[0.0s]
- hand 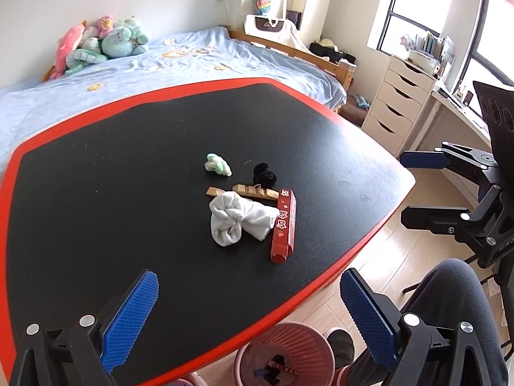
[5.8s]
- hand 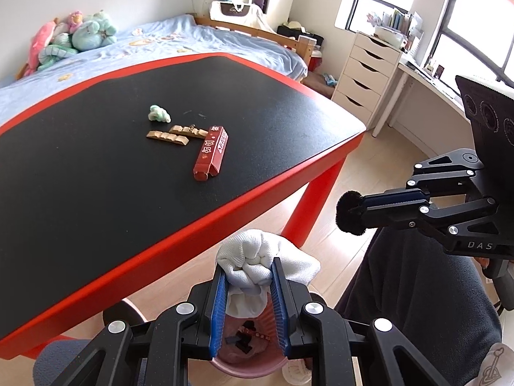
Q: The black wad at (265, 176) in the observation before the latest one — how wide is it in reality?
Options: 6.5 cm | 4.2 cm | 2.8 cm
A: 2.8 cm
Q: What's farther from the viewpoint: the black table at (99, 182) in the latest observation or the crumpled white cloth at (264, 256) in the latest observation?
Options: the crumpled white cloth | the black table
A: the black table
